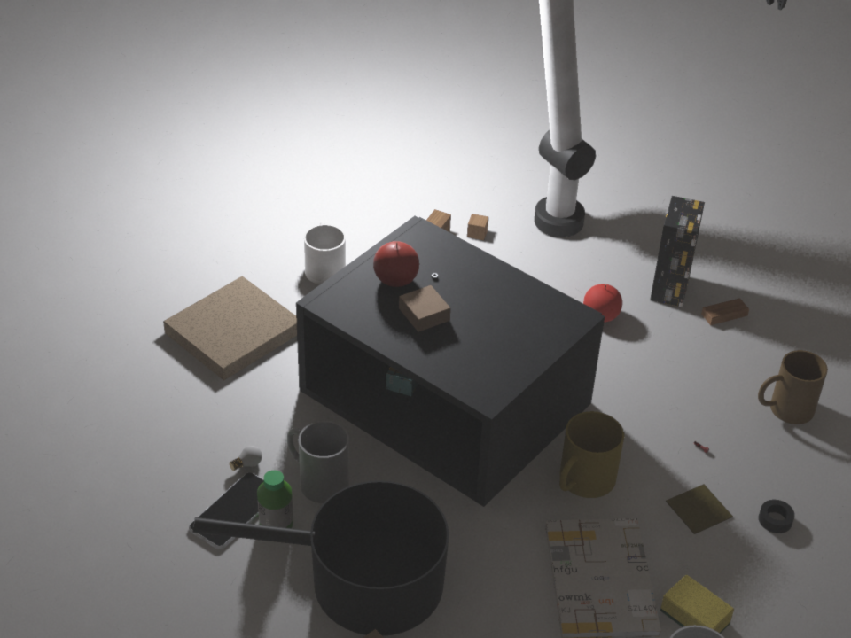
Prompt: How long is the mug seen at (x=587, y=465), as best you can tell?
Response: about 0.14 metres

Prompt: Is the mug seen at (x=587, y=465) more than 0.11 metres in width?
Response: nope

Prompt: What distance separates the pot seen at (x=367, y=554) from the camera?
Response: about 2.19 metres

